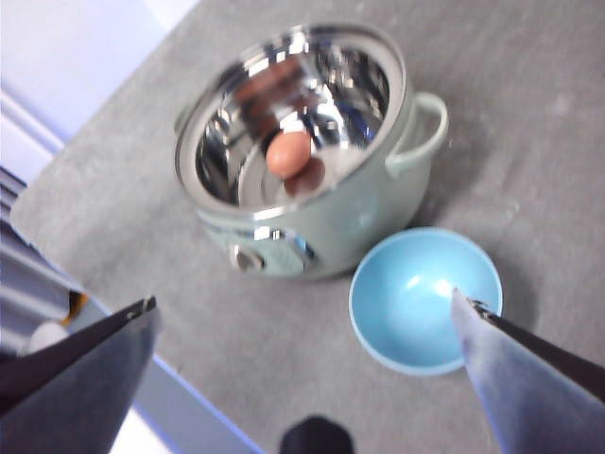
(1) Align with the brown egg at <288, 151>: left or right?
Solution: Left
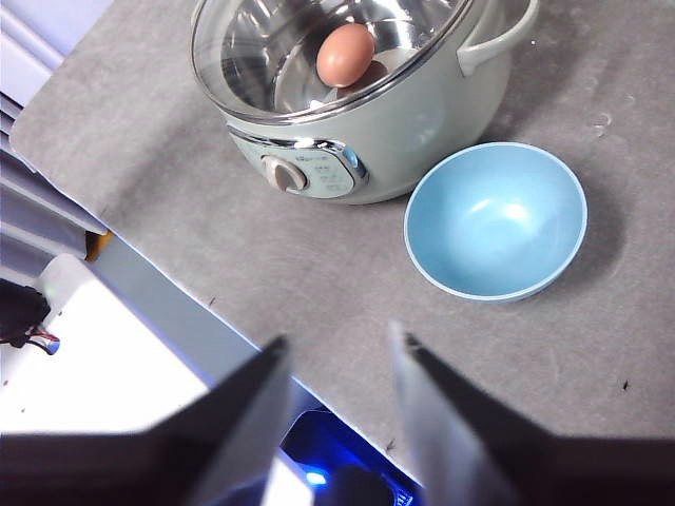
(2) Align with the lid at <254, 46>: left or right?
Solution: Left
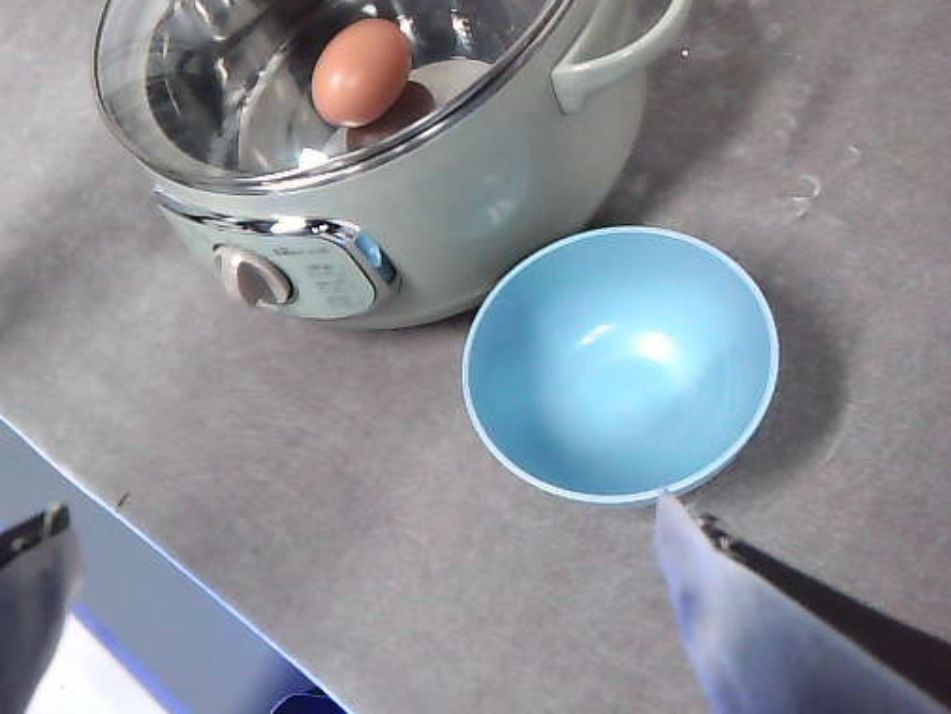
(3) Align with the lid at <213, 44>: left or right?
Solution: Left
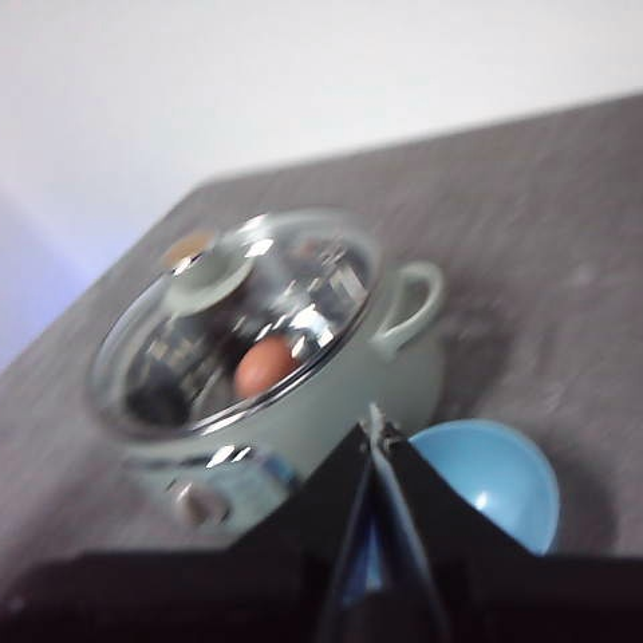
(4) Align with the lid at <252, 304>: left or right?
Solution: Left
